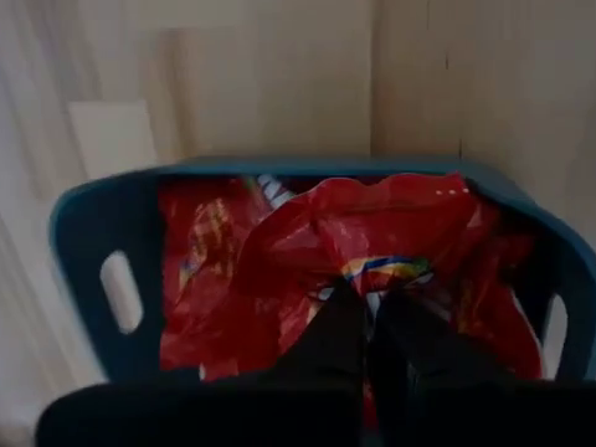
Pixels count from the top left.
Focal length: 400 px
Prompt: Of the spot at pixel <104, 49> and the spot at pixel <411, 389>, which lies nearer to the camera?
[A] the spot at pixel <411, 389>
[B] the spot at pixel <104, 49>
Response: A

Prompt: How far does the teal tray at <82, 236> lie from the point of view of this shot?
[A] 64 mm
[B] 280 mm
[C] 134 mm
[D] 31 mm
Response: C

Prompt: The spot at pixel <253, 108> closer than the spot at pixel <465, 42>?
[A] No
[B] Yes
Response: A

Prompt: Is distance camera to the spot at pixel <402, 286> smaller than 200 mm?
[A] Yes
[B] No
Response: A

Prompt: How far off is the spot at pixel <184, 353> from whoever took this picture?
[A] 244 mm
[B] 125 mm
Response: B

Prompt: What's the depth to the spot at pixel <286, 307>?
[A] 80 mm
[B] 40 mm
[C] 56 mm
[D] 113 mm
Response: D

